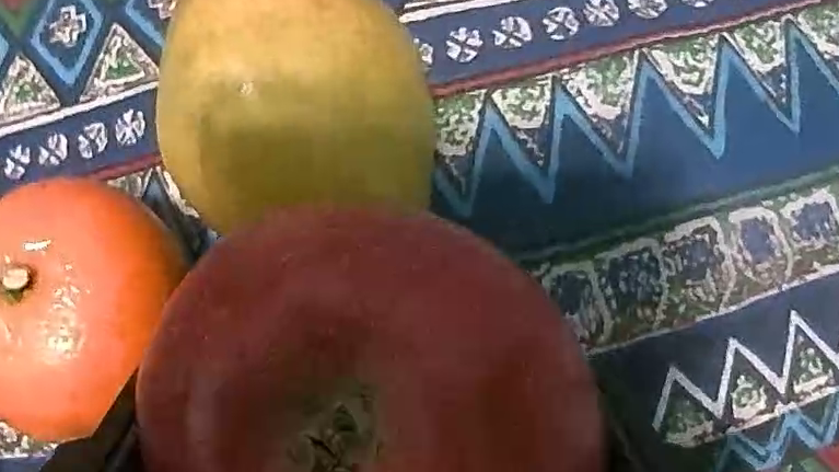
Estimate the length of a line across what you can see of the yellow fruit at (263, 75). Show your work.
Physical size ~ 5.5 cm
Edges: (158, 89), (418, 57)
Size in the image = sqrt((418 - 158)**2 + (89 - 57)**2) = 262 px
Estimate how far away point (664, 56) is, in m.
0.176
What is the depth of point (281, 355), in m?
0.076
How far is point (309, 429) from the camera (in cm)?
7.3
